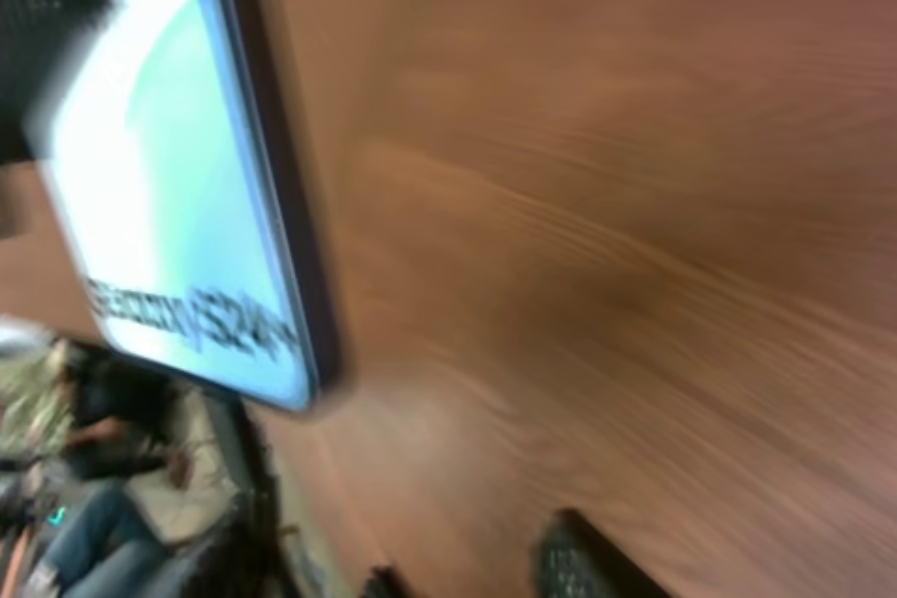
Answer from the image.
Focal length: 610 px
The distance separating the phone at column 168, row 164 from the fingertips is 72mm.
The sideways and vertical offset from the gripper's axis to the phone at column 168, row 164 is 41mm left and 52mm up.
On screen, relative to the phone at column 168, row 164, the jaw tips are lower.
